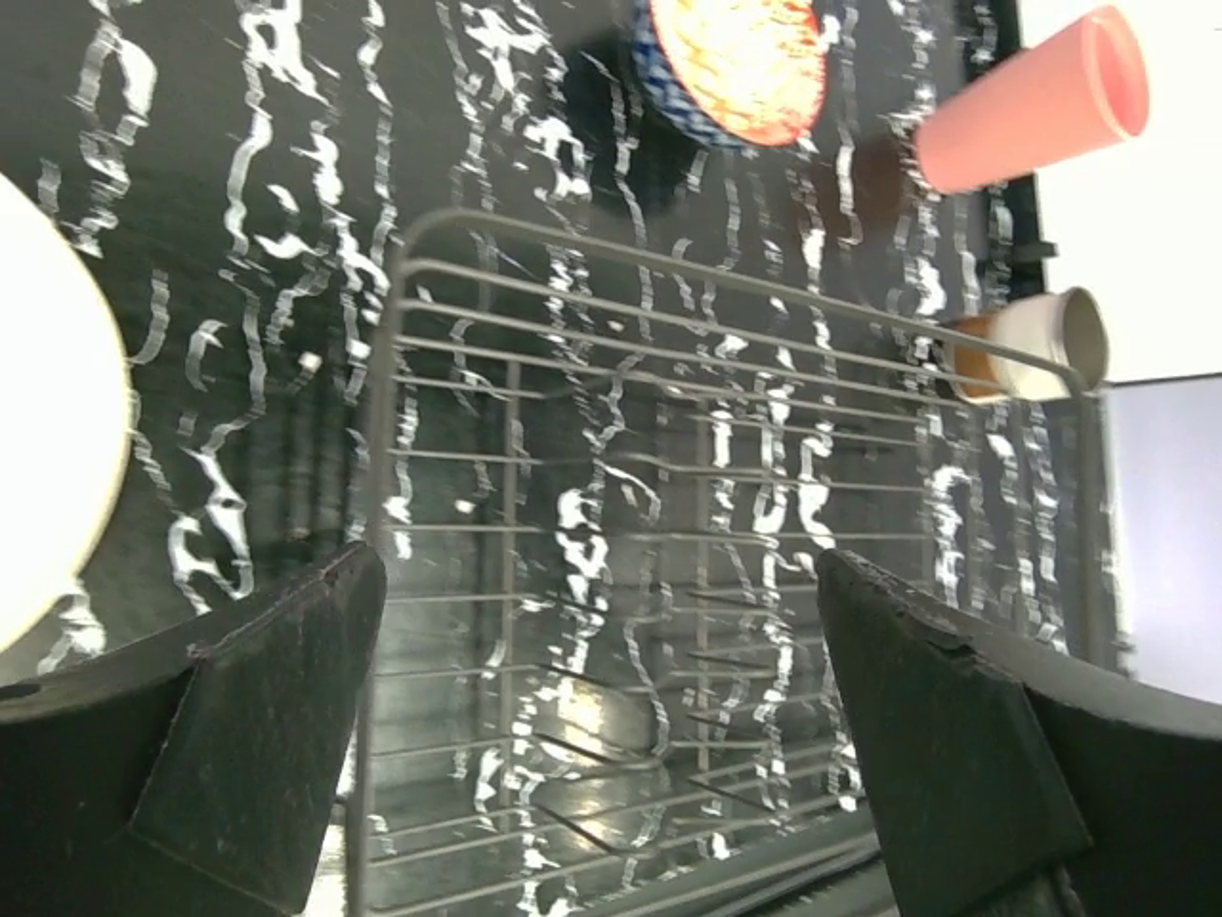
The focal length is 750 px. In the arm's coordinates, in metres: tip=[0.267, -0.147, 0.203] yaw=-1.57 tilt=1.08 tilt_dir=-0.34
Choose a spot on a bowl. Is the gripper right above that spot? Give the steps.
Bowl: at (732, 67)
Spot straight below the gripper: (357, 552)
Gap right in the picture ~ 0.159 m
Gap up in the picture ~ 0.249 m
Picture right, in the arm's axes = (cos(yaw), sin(yaw)) = (cos(-1.57), sin(-1.57)) = (0.001, -1.000)
Picture up, in the arm's axes = (-sin(yaw), cos(yaw)) = (1.000, 0.001)
Move = gap right * picture right + gap up * picture up = 0.159 * (0.001, -1.000) + 0.249 * (1.000, 0.001) = (0.249, -0.159) m
New position = tip + move = (0.267, -0.147) + (0.249, -0.159) = (0.516, -0.306) m
Distance to move = sqrt(0.249**2 + (-0.159)**2) = 0.295 m
Lined up (within 0.02 m)? 0.295 >= 0.02, so no
